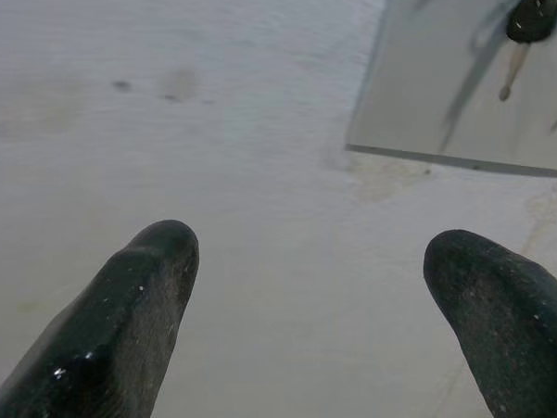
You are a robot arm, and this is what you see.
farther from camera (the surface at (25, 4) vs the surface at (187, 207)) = The surface at (187, 207)
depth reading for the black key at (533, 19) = 12.2 inches
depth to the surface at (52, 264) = 13.7 inches
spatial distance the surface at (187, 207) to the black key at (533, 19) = 12.9 inches
